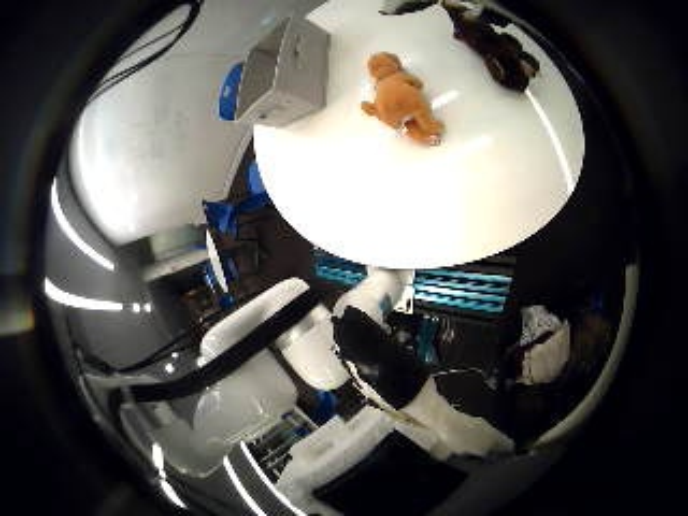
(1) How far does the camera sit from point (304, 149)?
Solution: Looks like 16.8 in.
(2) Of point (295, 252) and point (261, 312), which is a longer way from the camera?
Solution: That's point (295, 252).
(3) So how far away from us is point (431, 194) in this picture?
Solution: Maybe 10.6 in.
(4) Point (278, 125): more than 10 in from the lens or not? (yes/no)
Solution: Yes
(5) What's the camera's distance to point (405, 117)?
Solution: It's 8.1 in away.
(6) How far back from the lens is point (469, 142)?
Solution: Somewhere near 7.6 in.
